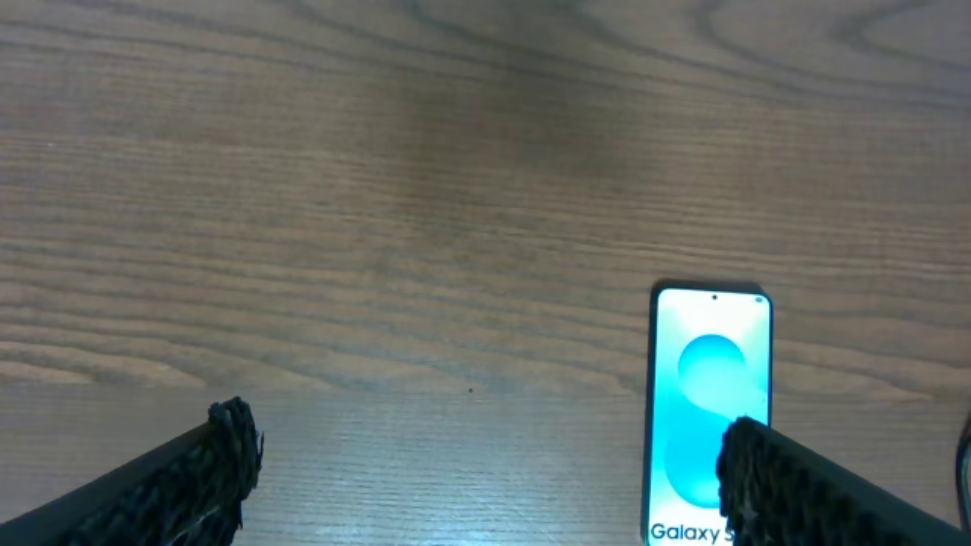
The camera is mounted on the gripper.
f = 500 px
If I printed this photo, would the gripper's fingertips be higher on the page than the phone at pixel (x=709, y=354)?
No.

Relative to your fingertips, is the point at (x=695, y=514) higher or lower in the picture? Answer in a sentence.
The point at (x=695, y=514) is lower in the picture.

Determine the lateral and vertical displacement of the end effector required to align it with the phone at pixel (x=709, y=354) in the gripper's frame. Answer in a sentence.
Shift 13 cm right and 10 cm down.

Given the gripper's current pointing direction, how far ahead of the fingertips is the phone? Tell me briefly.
About 18 cm, forward only.

